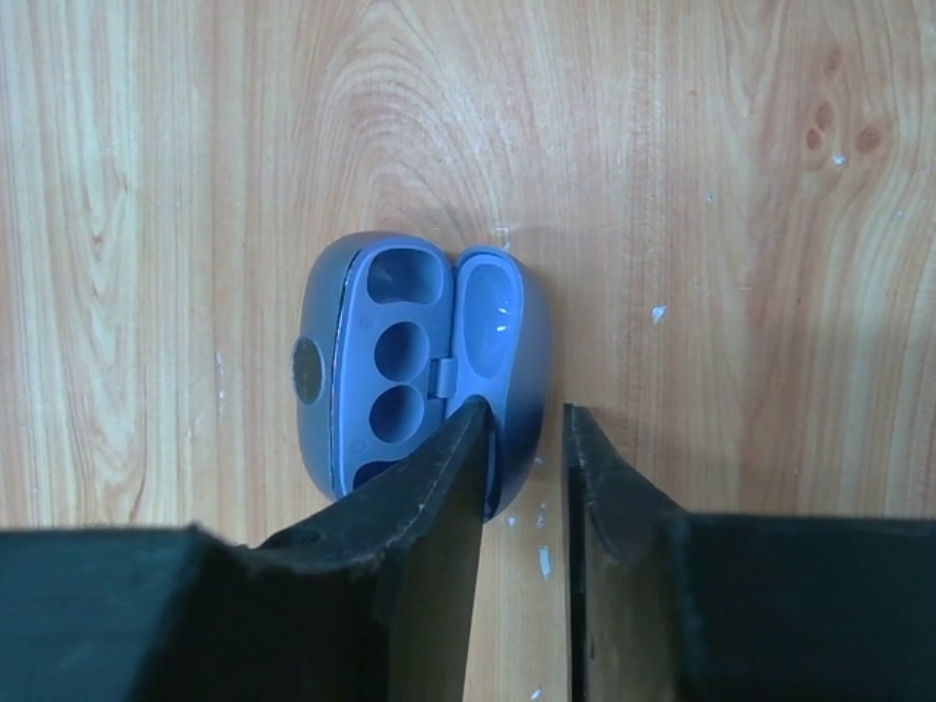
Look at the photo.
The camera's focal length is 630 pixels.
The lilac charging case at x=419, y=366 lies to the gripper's left.
